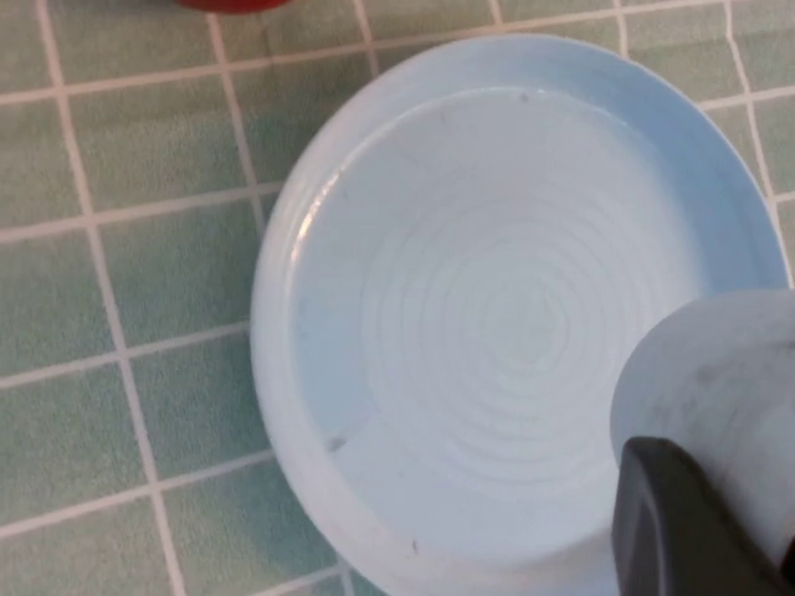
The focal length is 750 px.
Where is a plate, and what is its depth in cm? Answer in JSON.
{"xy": [497, 311], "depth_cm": 28.3}
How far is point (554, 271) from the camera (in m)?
0.291
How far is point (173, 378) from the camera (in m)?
0.254
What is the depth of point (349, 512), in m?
0.253
